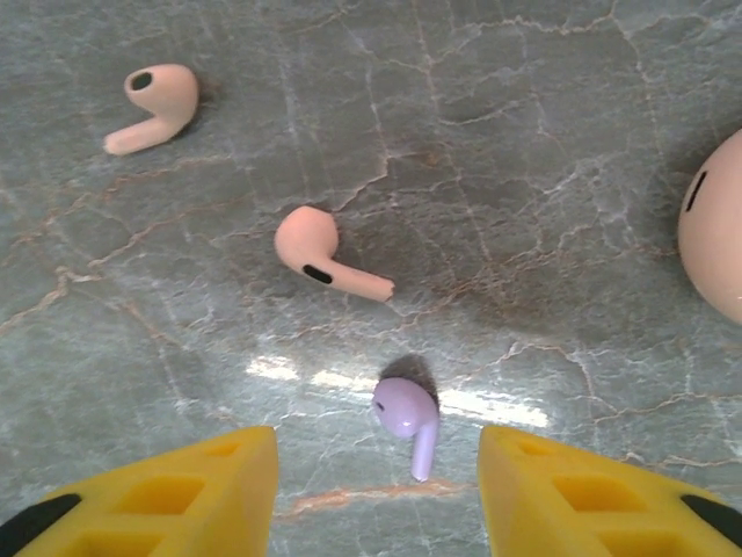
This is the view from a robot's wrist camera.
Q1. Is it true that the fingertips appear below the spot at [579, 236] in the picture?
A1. yes

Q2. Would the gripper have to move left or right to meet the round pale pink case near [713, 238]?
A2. right

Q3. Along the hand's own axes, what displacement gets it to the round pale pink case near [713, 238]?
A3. right 6.8 cm / up 4.0 cm / forward 1.6 cm

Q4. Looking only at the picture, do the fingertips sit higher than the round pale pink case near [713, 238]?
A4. no

